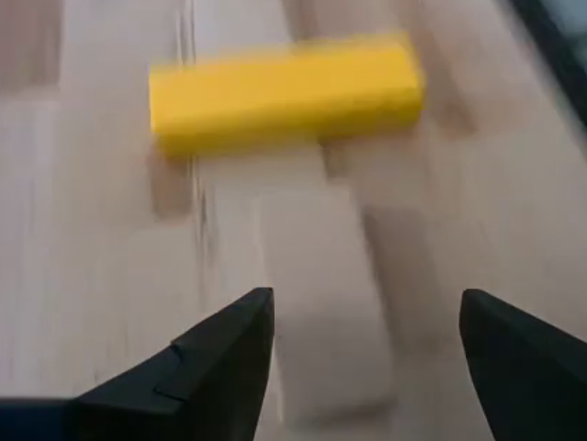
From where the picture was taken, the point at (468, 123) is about 163 mm away.
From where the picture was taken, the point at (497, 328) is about 84 mm away.
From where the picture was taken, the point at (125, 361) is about 127 mm away.
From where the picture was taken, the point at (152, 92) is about 158 mm away.
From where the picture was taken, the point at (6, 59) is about 188 mm away.
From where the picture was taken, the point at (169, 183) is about 155 mm away.
